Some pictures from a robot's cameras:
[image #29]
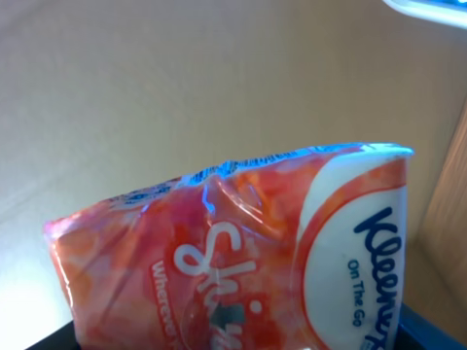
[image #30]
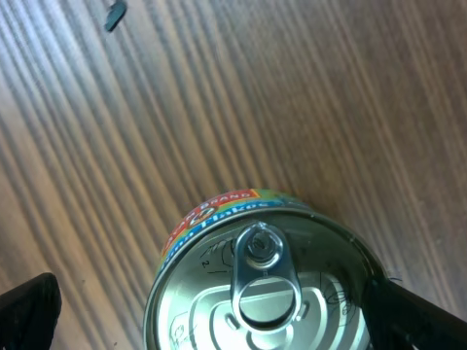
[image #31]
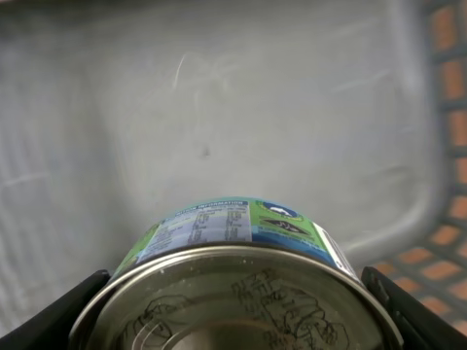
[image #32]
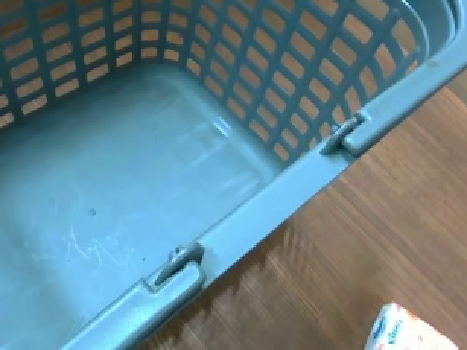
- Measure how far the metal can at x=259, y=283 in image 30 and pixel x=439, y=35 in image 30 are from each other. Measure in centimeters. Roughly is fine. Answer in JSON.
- {"value_cm": 10}
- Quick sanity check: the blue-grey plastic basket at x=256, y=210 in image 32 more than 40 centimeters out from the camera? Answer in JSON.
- {"value": false}
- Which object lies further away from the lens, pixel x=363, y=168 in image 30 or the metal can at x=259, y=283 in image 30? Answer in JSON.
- {"value": "pixel x=363, y=168 in image 30"}
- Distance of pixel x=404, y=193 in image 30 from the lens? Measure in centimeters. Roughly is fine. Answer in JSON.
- {"value_cm": 12}
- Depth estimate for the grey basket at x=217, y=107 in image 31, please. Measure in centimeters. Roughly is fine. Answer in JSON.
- {"value_cm": 22}
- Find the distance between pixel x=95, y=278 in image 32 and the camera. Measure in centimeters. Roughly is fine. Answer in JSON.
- {"value_cm": 42}
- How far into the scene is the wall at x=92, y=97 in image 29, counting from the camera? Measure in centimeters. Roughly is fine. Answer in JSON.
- {"value_cm": 18}
